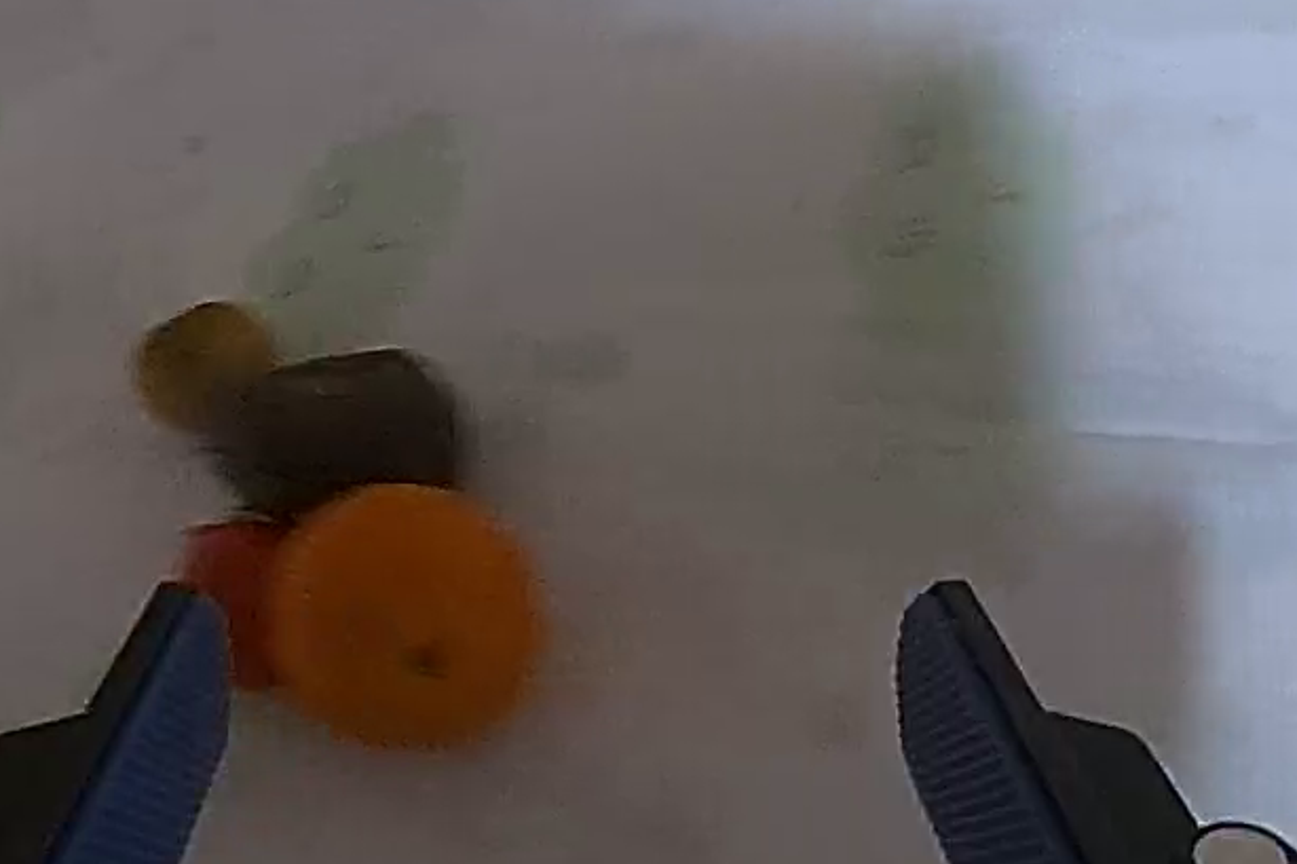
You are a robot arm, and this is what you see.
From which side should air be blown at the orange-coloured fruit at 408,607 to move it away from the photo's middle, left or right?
right
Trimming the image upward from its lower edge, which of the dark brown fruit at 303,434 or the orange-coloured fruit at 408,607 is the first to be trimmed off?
the orange-coloured fruit
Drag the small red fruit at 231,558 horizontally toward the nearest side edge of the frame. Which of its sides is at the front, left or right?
left
